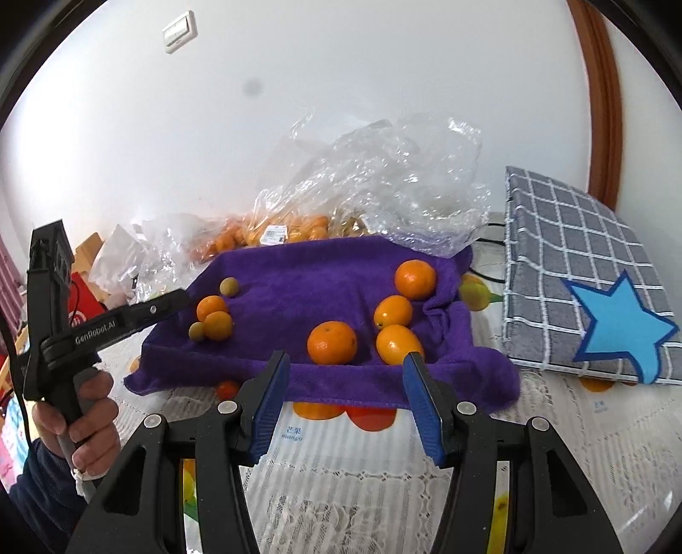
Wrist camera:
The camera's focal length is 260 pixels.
is the spot at pixel (397, 399) further away than 10 cm from cam
Reply YES or NO.
=> YES
What margin of depth does the spot at pixel (173, 259) have over the spot at pixel (351, 494)?
=> 27.6 cm
Please compare the spot at pixel (395, 113) and the spot at pixel (191, 323) and say which is nearer to the camera.
=> the spot at pixel (191, 323)
The spot at pixel (191, 323) to the spot at pixel (375, 415), how far?
=> 25.3 cm
Distance from the spot at pixel (395, 113) to the spot at pixel (397, 399)?
=> 43.0 cm
I'd like to know the distance between the spot at pixel (275, 387) and the spot at pixel (173, 259).
=> 43.8 cm
